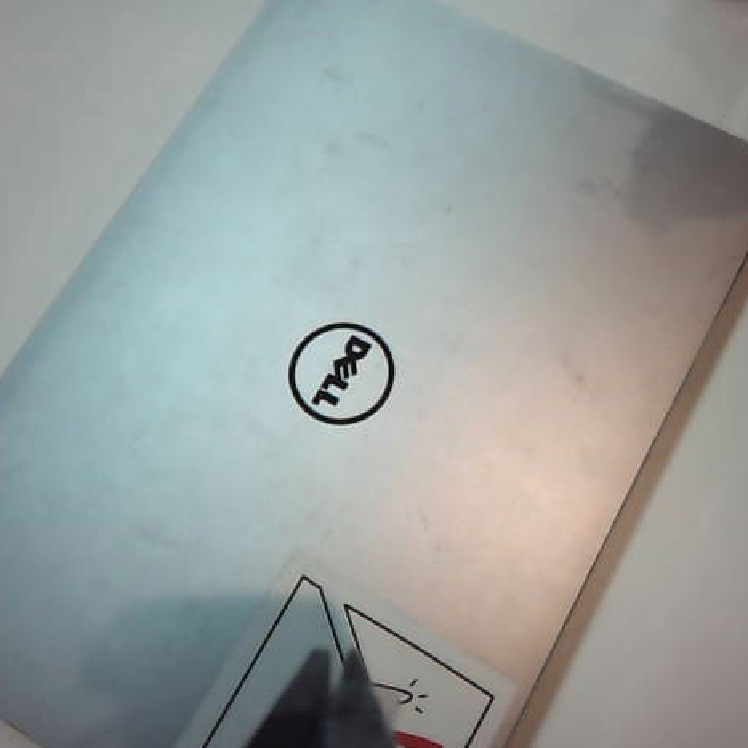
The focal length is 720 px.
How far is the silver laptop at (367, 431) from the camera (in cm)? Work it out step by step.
True span: about 22.5 cm
Opposite edges: (69, 284), (600, 547)
Apparent span = sqrt((600 - 69)^2 + (547 - 284)^2) = 593 px
Distance from the camera = focal length * true span / apparent span = 720 * 22.5 / 593 = 27.3 cm
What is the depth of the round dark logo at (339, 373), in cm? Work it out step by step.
True span: about 3.9 cm
Opposite edges: (289, 373), (393, 373)
Apparent span = 393 - 289 = 104 px
Distance from the camera = focal length * true span / apparent span = 720 * 3.9 / 104 = 27.0 cm
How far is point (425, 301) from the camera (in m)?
0.280
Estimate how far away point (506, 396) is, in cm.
27.0
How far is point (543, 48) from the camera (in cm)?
32.9
